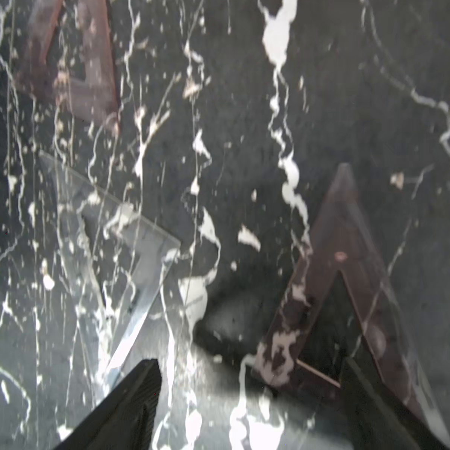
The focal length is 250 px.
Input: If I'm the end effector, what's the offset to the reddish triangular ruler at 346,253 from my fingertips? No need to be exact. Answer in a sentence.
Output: The reddish triangular ruler at 346,253 is 32 millimetres to the right, 35 millimetres up and 23 millimetres forward.
